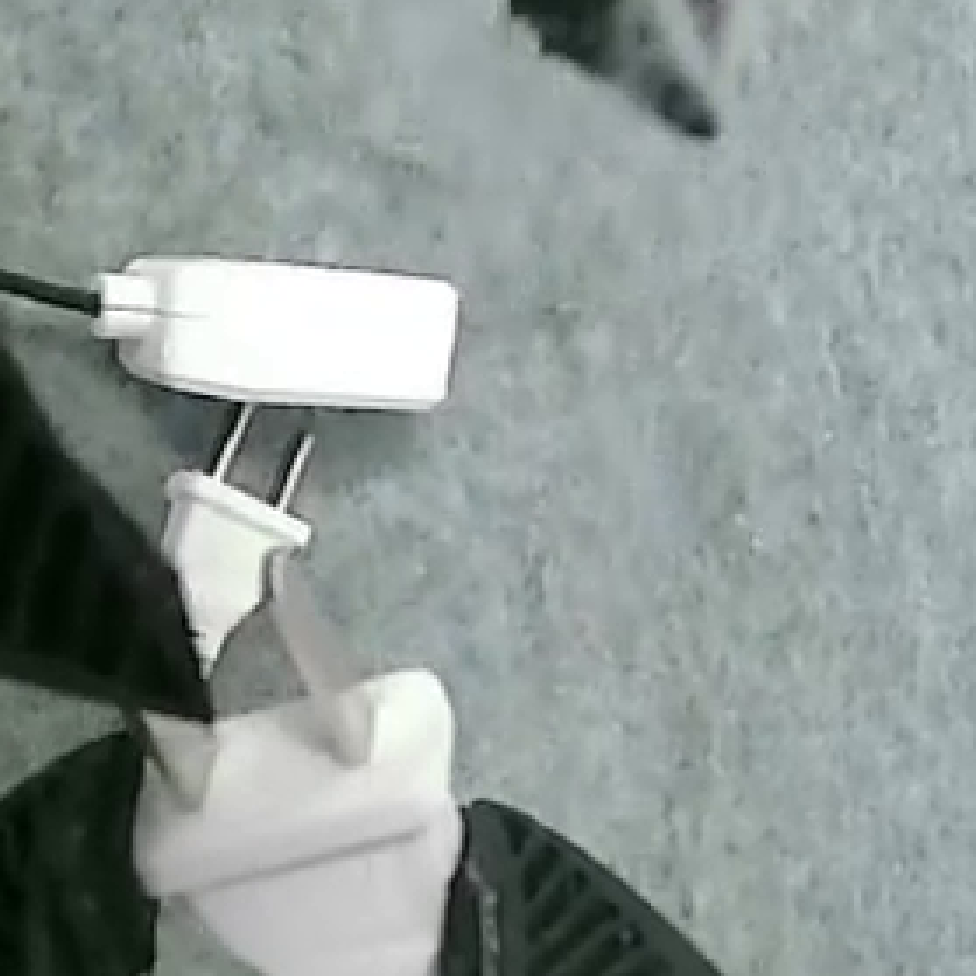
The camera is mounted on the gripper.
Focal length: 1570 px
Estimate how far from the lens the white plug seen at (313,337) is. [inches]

9.7 in.

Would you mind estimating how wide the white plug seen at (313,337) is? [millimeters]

22 mm.

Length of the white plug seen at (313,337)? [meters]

0.056 m.

